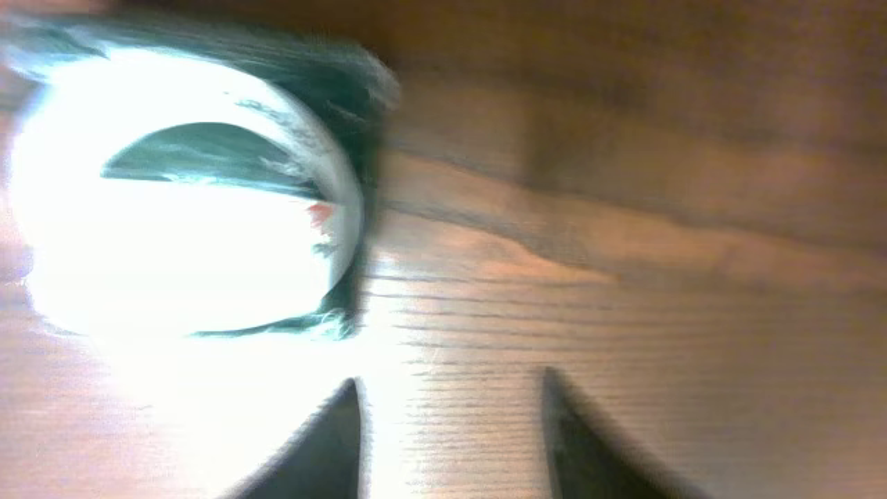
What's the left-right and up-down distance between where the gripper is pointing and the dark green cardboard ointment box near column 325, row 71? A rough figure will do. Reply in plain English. Shift it 21 mm left and 66 mm up.
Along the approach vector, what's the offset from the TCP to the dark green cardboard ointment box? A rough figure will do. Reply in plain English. Approx. 15 mm.
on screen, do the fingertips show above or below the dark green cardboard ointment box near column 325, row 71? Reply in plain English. The fingertips appear below the dark green cardboard ointment box near column 325, row 71 in the image.
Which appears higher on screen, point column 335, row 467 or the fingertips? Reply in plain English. In the picture, the fingertips appear higher than point column 335, row 467.
